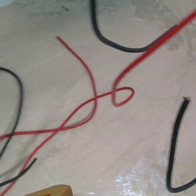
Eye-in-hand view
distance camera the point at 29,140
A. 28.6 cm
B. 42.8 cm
A. 28.6 cm
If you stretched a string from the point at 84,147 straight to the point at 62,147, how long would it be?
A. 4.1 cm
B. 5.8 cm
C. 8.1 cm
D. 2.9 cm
D. 2.9 cm
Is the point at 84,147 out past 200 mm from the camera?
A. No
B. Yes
B. Yes
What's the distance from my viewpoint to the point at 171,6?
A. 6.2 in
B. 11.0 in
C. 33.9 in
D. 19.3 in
D. 19.3 in
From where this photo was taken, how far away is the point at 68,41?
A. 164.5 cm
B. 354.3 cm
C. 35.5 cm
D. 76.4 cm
C. 35.5 cm
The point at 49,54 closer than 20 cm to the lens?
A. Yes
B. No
B. No
